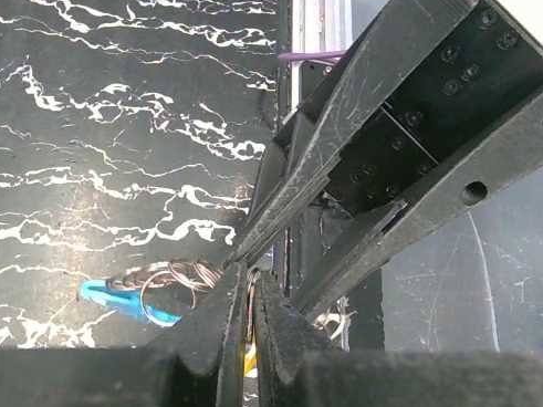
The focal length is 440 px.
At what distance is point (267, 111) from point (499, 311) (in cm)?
39.7

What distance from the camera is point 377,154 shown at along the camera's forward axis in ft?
0.629

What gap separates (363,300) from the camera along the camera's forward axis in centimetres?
50.9

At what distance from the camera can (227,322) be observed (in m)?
0.092

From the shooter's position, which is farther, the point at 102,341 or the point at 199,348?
the point at 102,341

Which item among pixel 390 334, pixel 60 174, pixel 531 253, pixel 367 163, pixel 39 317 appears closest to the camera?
pixel 367 163

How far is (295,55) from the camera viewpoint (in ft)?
1.912

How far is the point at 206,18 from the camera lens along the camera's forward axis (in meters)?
0.564

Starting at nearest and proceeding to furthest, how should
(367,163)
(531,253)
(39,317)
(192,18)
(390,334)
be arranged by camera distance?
(367,163), (39,317), (390,334), (192,18), (531,253)

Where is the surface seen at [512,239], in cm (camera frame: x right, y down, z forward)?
(33.5, 5.0, 61.1)

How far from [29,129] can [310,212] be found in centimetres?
32.6

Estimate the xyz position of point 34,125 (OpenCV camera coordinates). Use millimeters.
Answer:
(-254, -84, 456)

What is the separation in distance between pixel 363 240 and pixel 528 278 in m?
0.540

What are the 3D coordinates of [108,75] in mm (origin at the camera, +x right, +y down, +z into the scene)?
(-189, -148, 499)

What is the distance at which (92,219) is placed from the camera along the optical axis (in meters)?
0.446

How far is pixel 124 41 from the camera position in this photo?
0.518 metres

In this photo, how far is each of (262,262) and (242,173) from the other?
0.355ft

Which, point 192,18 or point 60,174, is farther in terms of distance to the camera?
point 192,18

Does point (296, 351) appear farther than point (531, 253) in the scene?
No

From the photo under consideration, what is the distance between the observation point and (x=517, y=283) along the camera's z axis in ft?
1.938

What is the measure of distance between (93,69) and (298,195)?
1.419ft

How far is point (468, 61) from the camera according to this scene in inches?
6.26

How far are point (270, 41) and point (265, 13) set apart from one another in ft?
0.145
